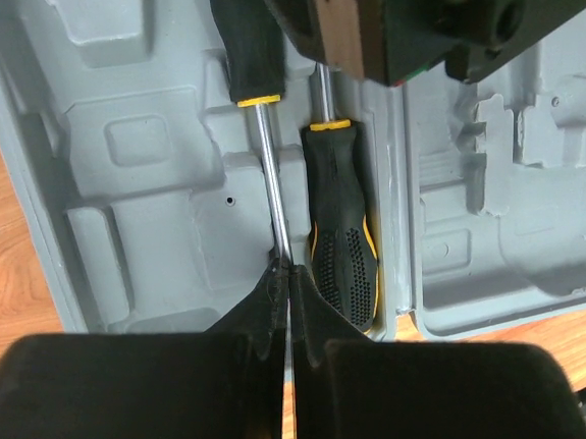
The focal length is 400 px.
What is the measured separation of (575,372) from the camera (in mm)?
225

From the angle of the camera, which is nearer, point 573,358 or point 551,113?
point 551,113

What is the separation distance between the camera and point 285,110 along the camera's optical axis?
0.139m

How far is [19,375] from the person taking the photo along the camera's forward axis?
3.2 cm

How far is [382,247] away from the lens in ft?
0.494

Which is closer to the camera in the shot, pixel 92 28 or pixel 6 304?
pixel 92 28

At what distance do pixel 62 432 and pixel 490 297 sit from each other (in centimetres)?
17.9

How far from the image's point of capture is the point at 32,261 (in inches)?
5.89

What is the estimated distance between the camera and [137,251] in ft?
0.477

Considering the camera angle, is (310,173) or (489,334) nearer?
(310,173)

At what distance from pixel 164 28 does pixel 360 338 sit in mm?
116

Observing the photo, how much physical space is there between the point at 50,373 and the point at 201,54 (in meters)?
0.124

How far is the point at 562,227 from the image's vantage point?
0.188 metres

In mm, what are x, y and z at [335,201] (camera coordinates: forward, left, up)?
(142, -15, 6)

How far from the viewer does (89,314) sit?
137 millimetres

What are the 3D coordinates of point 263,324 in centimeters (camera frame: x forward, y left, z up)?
(8.7, 0.6, -2.3)

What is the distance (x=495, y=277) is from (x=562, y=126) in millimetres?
71
